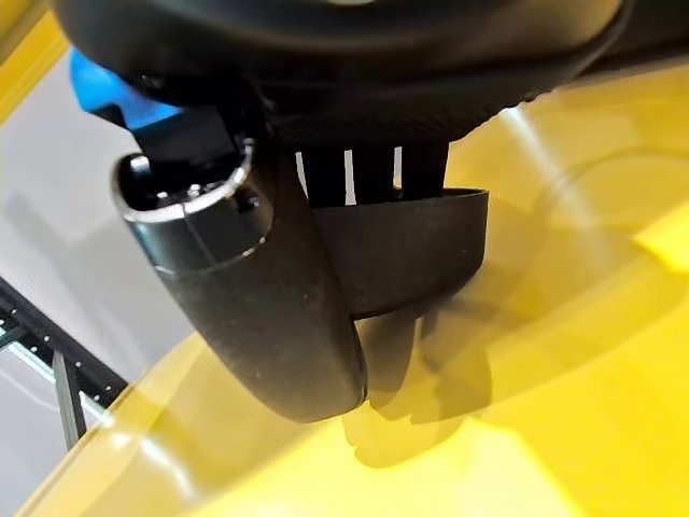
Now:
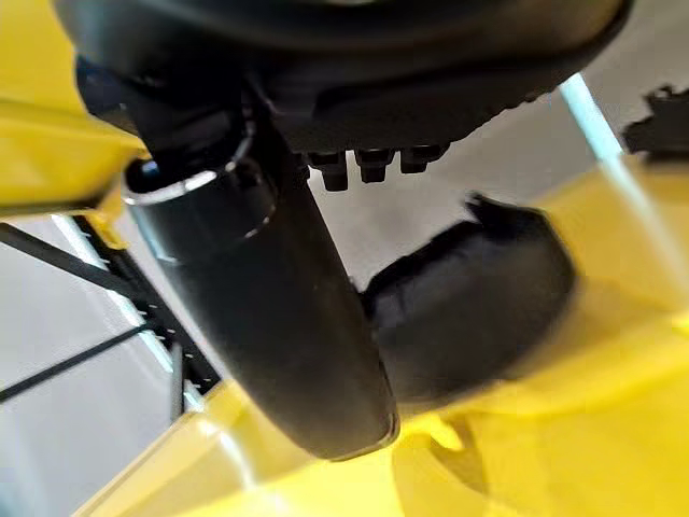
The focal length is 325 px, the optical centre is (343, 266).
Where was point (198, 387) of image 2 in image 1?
[97, 397]
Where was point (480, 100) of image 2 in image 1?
on the gripper
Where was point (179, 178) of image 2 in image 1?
on the gripper
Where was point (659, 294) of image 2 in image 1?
[618, 184]
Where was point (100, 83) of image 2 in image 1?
on the gripper
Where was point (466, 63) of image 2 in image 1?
on the gripper
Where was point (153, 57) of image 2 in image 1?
on the gripper
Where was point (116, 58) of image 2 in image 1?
on the gripper
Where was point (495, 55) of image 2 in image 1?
on the gripper
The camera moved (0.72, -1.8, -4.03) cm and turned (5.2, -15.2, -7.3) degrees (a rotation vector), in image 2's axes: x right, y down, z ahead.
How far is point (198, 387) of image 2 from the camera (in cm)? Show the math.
Same point in image 1: (97, 397)
Lens distortion: small
Corrected for the turn = (97, 397) rotated by (-5.2, 15.2, 7.3) degrees = (193, 386)
Disparity in x = 193 - 198 = -5 px, too small to triangulate
Depth by eye ≈ 71.1 cm
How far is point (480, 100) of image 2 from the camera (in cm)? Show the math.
Same point in image 1: it moves with the camera, so can't triangulate
Depth by eye ≈ 5.9 cm
